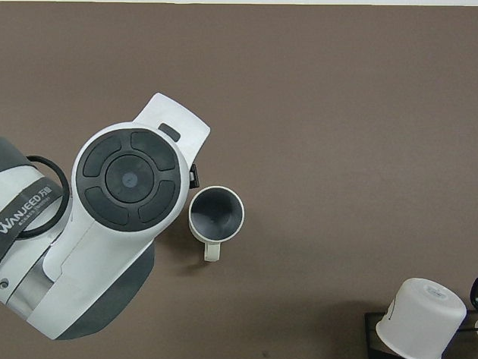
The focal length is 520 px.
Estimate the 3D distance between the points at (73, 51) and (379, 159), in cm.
55.0
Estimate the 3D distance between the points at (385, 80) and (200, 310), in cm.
50.0
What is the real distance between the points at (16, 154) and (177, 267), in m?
0.48
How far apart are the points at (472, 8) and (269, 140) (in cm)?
42.1
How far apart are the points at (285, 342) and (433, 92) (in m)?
0.49
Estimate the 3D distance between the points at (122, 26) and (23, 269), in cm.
64.3
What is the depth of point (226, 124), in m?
0.88
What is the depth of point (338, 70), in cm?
88.6
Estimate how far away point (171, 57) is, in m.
0.89
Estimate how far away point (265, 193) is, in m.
0.86
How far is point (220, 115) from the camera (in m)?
0.88
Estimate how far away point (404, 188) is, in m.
0.85
